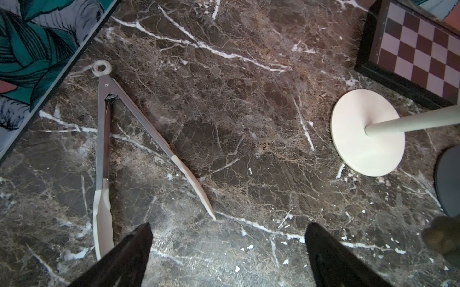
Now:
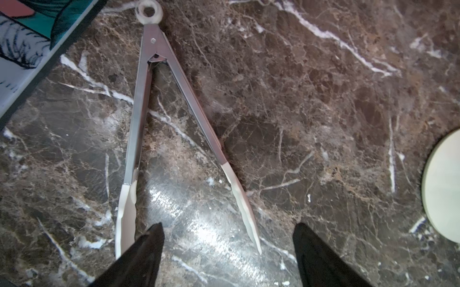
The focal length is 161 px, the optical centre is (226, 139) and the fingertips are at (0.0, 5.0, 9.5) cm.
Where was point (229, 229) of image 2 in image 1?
[192, 211]
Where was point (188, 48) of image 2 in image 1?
[135, 85]
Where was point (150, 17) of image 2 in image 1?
[102, 71]
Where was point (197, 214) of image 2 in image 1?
[163, 206]
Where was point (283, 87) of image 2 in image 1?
[210, 96]
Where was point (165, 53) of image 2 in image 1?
[116, 91]
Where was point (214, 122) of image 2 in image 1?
[163, 131]
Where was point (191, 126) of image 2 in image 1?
[147, 138]
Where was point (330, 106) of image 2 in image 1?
[248, 100]
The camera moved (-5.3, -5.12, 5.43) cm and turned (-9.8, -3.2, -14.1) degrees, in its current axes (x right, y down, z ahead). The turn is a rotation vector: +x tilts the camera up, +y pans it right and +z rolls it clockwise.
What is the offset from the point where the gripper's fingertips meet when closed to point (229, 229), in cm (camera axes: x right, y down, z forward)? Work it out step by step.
In image 1: (192, 211)
Lens distortion: small
With the camera's turn undone = (192, 211) rotated by (9.8, 3.2, 14.1) degrees = (191, 171)
Parallax in y = 171 − 229 = -58 px
Pixels from centre = 171 − 139 = 32 px
Depth = (focal length × move down − pixels from centre × move ahead) / parallax = (161 × (-5.12) − 32 × 5.43) / (-58) = (-824.32 − 173.76) / (-58) = -998.08 / (-58) = 17.2 cm
Right of the camera ≈ 0.4 cm
Down from the camera ≈ 9.0 cm
Offset = (right, down, depth) − fingertips = (0.4, 9.0, 17.2) − (0.0, 5.0, 9.5) = (0.4, 4.0, 7.7) cm
Between the fingers? no
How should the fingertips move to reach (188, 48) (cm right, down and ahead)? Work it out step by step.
In image 1: (135, 85)
Lens distortion: small
With the camera's turn undone = (135, 85) rotated by (9.8, 3.2, 14.1) degrees = (159, 33)
Parallax in x = 159 − 188 = -29 px
Pixels from centre = 159 − 226 = -67 px
Depth = (focal length × move right − pixels from centre × move ahead) / parallax = (161 × (-5.3) − (-67) × 5.43) / (-29) = (-853.3 − (-363.81)) / (-29) = -489.49 / (-29) = 16.9 cm
Right of the camera ≈ -3.9 cm
Down from the camera ≈ -9.0 cm
Offset = (right, down, depth) − fingertips = (-3.9, -9.0, 16.9) − (0.0, 5.0, 9.5) = (-3.9, -14.0, 7.4) cm
Between the fingers? no
